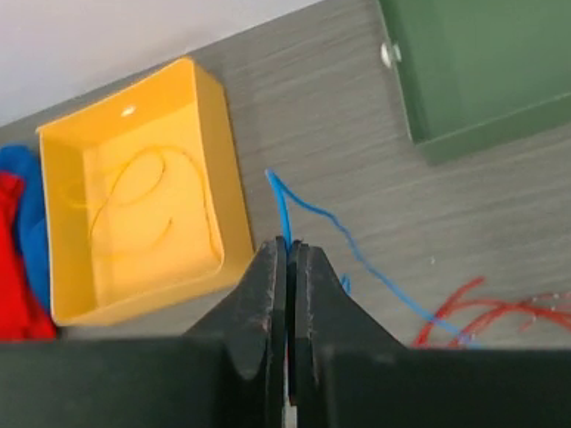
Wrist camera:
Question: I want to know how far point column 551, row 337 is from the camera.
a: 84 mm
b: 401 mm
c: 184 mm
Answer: b

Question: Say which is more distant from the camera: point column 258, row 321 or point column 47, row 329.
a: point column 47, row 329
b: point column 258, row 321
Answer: a

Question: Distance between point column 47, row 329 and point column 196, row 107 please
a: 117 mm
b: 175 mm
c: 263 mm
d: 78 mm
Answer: c

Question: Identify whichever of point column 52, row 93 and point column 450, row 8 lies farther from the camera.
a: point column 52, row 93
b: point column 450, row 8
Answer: a

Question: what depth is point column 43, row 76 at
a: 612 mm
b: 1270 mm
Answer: a

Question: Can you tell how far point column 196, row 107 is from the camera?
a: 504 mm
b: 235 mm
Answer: a

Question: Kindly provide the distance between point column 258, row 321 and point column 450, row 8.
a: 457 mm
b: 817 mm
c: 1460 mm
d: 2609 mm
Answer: a

